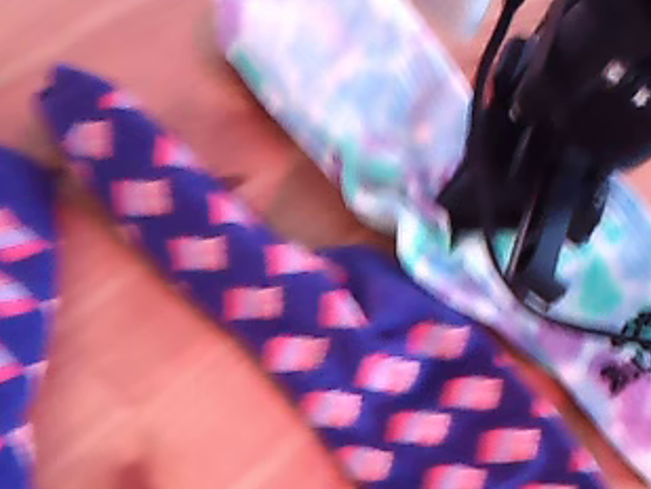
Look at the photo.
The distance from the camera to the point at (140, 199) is 389 mm.
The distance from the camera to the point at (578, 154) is 342 mm.
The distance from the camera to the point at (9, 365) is 345 mm.
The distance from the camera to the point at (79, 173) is 403 mm.
